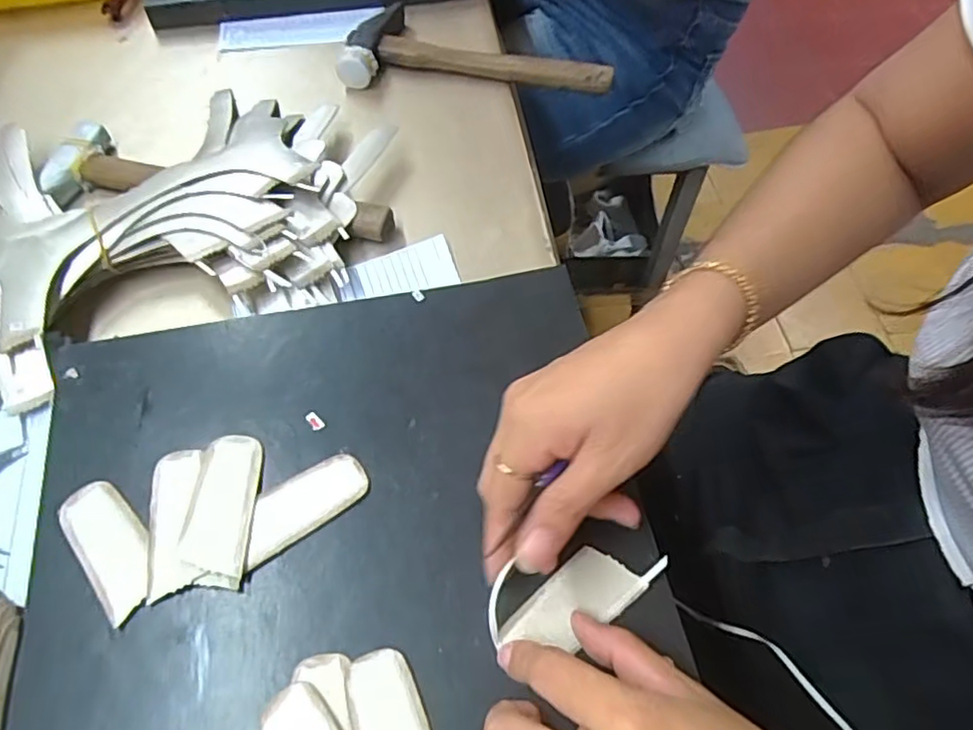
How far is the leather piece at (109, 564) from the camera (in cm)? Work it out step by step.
Edges: (82, 487), (142, 603)
True span parallel to the image plane ≈ 6.4 cm
Span in pixels = √((142 - 82)² + (603 - 487)²) = 131 px
Focal length ≈ 630 px
Distance = focal length × true span / span in pixels = 630 × 6.4 / 131 = 30.8 cm
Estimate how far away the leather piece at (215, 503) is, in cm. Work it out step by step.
Edges: (234, 434), (207, 586)
True span parallel to the image plane ≈ 7.8 cm
Span in pixels = √((234 - 207)² + (586 - 434)²) = 154 px
Distance = focal length × true span / span in pixels = 630 × 7.8 / 154 = 31.9 cm
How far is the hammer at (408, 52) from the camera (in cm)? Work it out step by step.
Edges: (335, 63), (612, 66)
True span parallel to the image plane ≈ 23.0 cm
Span in pixels = √((612 - 335)² + (66 - 63)²) = 277 px
Distance = focal length × true span / span in pixels = 630 × 23.0 / 277 = 52.3 cm
